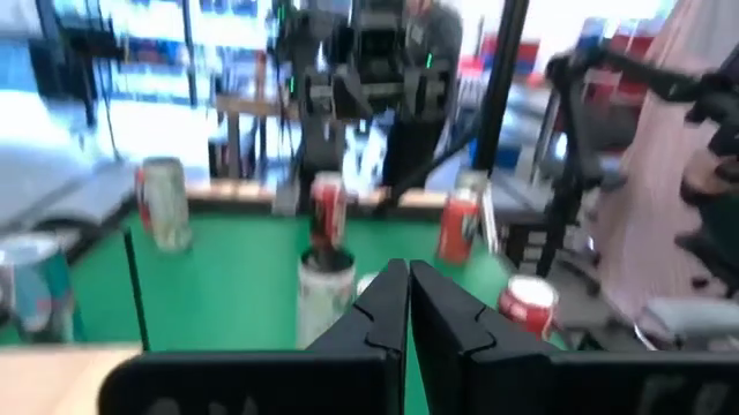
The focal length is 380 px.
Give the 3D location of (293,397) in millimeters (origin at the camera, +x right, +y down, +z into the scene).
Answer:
(-8, 18, 36)

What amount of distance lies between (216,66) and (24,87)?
143.9 cm

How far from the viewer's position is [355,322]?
0.224 feet

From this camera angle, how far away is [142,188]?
60.2 cm

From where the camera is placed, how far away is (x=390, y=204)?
2.827 feet

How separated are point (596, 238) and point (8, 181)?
3.308 meters

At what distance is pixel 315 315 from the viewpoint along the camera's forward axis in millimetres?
359

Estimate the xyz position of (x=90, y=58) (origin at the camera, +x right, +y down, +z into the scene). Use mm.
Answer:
(-2164, -1177, 2834)

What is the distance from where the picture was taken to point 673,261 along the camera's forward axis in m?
1.002

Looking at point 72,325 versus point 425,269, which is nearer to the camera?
point 425,269

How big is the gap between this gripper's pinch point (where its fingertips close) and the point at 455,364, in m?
0.045

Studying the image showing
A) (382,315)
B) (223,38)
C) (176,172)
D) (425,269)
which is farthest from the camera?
(223,38)

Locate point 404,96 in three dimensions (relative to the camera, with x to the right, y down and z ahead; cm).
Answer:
(4.0, -14.6, 47.2)

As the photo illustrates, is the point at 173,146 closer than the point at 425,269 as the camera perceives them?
No

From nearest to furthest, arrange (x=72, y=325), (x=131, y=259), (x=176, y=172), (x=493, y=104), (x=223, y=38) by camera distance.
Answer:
(x=131, y=259)
(x=72, y=325)
(x=176, y=172)
(x=493, y=104)
(x=223, y=38)

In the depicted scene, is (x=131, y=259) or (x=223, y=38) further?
(x=223, y=38)

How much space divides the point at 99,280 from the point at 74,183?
260.2 centimetres

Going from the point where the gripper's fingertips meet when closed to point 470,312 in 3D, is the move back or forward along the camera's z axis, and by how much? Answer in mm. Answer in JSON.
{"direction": "back", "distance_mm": 38}

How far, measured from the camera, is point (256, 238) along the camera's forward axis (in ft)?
2.350

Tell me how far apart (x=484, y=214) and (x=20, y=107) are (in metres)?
3.757

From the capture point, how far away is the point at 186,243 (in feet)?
2.167

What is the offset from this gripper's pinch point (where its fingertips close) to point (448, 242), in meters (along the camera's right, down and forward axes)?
(0.129, 0.038, 0.575)

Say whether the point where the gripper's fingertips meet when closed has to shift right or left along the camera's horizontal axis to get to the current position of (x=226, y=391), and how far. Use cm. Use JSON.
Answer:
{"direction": "left", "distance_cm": 2.4}

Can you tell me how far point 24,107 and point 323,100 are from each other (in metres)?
3.652

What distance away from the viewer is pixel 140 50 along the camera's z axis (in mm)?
2864

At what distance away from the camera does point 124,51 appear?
112.23 inches

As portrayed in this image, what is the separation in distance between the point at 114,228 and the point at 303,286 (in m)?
0.517
